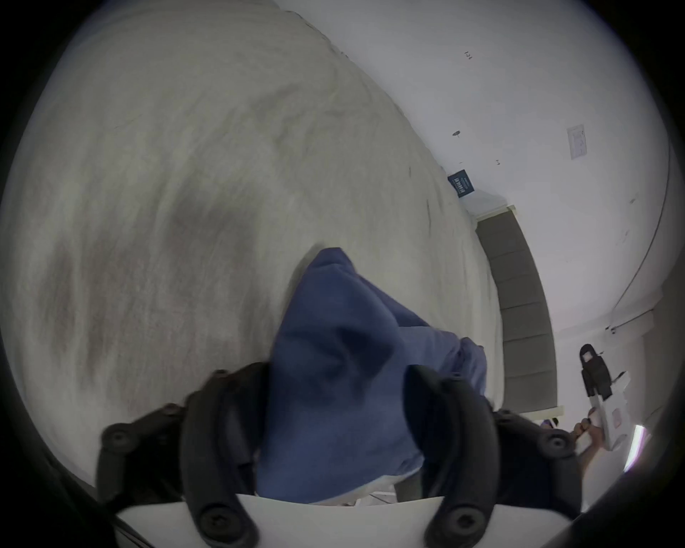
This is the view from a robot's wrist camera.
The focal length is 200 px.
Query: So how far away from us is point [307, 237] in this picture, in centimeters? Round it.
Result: about 14 centimetres
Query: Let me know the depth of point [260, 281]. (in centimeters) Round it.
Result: about 11 centimetres
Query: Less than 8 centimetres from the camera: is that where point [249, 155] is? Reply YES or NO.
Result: NO
